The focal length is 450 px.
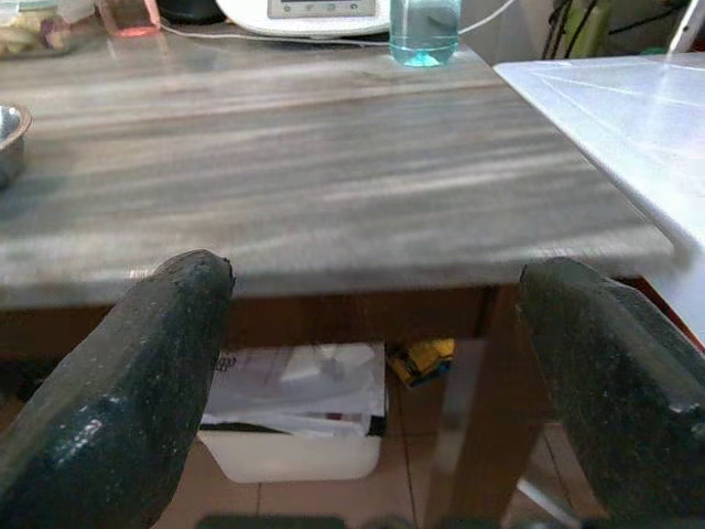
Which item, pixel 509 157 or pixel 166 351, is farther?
pixel 509 157

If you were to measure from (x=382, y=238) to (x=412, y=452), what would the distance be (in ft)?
2.551

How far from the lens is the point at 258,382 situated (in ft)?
2.260

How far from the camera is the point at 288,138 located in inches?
12.24

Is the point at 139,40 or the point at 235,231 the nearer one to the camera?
the point at 235,231

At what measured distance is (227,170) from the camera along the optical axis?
0.274m

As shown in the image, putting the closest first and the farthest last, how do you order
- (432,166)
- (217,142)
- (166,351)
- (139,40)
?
1. (166,351)
2. (432,166)
3. (217,142)
4. (139,40)

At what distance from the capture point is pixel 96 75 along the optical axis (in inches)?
18.24

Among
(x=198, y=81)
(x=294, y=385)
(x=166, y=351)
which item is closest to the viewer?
(x=166, y=351)

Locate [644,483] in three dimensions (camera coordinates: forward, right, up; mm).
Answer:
(63, 42, -32)

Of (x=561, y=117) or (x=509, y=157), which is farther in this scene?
(x=561, y=117)

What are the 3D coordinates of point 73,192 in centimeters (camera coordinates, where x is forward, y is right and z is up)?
(25.9, -16.3, 3.8)

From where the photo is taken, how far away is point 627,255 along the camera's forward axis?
0.650 ft

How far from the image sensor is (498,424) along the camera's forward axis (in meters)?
0.326

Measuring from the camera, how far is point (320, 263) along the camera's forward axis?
0.198 metres

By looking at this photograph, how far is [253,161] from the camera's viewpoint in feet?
0.926

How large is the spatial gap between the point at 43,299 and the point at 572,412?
0.218 m

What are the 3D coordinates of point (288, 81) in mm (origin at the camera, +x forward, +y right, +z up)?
(419, -60, 166)

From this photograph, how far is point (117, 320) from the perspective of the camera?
0.068 meters

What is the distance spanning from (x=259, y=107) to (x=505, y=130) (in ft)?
0.632

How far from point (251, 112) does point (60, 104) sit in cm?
18.2

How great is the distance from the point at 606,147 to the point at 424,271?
17.8 cm
